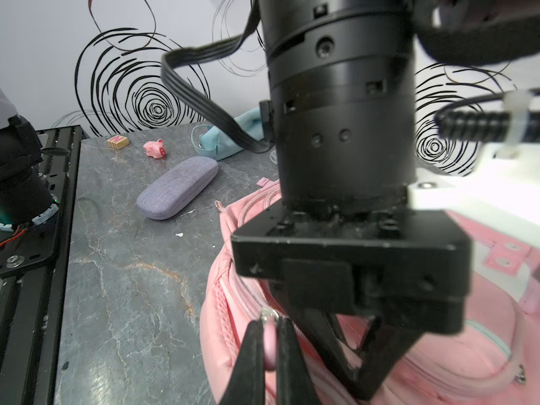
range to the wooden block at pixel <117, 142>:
0.487 m
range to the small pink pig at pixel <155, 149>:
0.458 m
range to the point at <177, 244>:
0.322 m
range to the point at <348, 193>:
0.079 m
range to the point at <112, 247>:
0.310 m
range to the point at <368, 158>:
0.076 m
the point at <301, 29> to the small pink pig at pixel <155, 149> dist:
0.459 m
